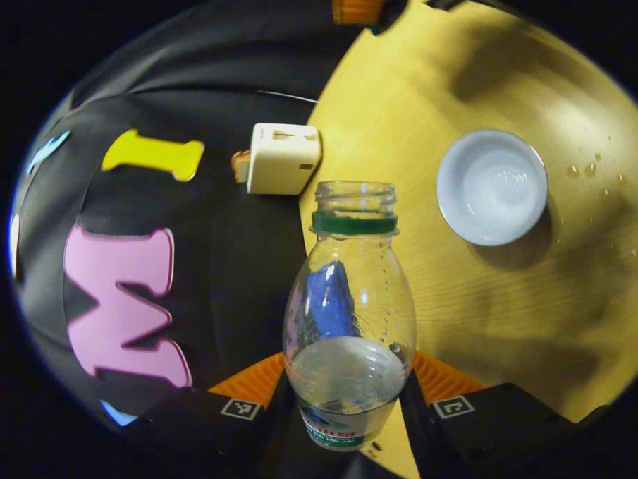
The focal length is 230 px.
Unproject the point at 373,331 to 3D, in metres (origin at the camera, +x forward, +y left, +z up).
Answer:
(0.076, -0.020, -0.039)

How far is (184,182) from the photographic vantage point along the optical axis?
506 millimetres

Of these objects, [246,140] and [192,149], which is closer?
[192,149]

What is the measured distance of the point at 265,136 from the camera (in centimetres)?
46.9

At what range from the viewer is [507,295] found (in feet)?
0.437

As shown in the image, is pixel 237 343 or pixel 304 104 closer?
pixel 237 343

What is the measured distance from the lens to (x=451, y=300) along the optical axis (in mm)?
193

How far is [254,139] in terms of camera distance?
0.477 meters

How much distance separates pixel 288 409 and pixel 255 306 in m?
0.401

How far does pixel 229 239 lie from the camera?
49.8 centimetres

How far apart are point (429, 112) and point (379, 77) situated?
0.183 metres

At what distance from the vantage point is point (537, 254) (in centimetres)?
10.9

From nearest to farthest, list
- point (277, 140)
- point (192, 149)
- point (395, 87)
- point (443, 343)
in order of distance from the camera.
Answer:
point (443, 343) < point (395, 87) < point (277, 140) < point (192, 149)

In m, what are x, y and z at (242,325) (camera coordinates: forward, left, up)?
(0.413, 0.160, -0.195)

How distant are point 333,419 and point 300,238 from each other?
536 mm

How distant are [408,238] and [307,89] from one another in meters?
0.942

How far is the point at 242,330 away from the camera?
16.01 inches

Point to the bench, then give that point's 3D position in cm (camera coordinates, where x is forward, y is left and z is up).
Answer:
(474,300), at (16.7, -14.3, -6.4)
